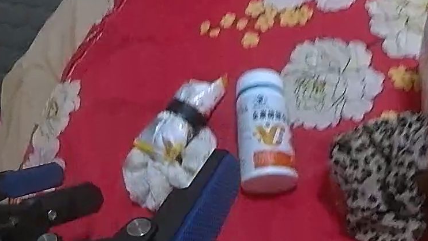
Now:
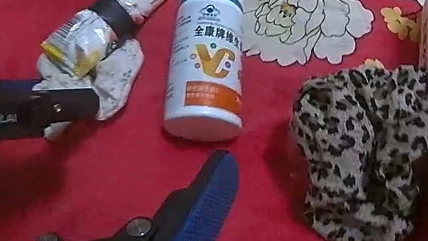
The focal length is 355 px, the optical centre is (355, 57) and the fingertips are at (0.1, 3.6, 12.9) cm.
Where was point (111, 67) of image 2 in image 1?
[193, 152]
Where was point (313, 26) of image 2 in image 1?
[339, 95]
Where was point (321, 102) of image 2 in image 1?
[346, 149]
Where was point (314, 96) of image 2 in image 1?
[342, 146]
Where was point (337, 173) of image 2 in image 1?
[363, 195]
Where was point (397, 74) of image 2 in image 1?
[397, 120]
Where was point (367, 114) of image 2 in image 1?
[378, 152]
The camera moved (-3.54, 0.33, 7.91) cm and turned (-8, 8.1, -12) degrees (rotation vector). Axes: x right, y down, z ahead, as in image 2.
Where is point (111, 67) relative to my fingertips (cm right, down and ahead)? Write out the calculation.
In image 1: (193, 152)
Lens distortion: too large to triangulate
Depth by eye ≈ 20.4 cm
Right of the camera ≈ -17.0 cm
Down from the camera ≈ 0.7 cm
From the fingertips = (right, down, depth) - fingertips = (-17.0, 0.7, 20.4) - (0.1, 3.6, 12.9) = (-17.1, -2.9, 7.5) cm
Between the fingers? no
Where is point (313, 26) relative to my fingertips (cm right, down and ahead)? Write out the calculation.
In image 1: (339, 95)
Lens distortion: small
Without the rotation = (339, 95) rotated by (8, -8.1, 12) degrees = (286, 36)
Parallax in x = 286 - 313 = -27 px
Pixels from centre = 286 - 355 = -69 px
Depth = (focal length × move right - pixels from centre × move ahead) / parallax = (355 × (-3.54) - (-69) × 7.91) / (-27) = (-1256.7 - (-545.79)) / (-27) = -710.91 / (-27) = 26.3 cm
Right of the camera = (x - centre x) × depth / focal length = (313 - 355) × 26.3 / 355 = -3.1 cm
Down from the camera = (y - centre y) × depth / focal length = (26 - 57) × 26.3 / 355 = -2.3 cm
From the fingertips = (right, down, depth) - fingertips = (-3.1, -2.3, 26.3) - (0.1, 3.6, 12.9) = (-3.2, -5.9, 13.4) cm
Between the fingers? no
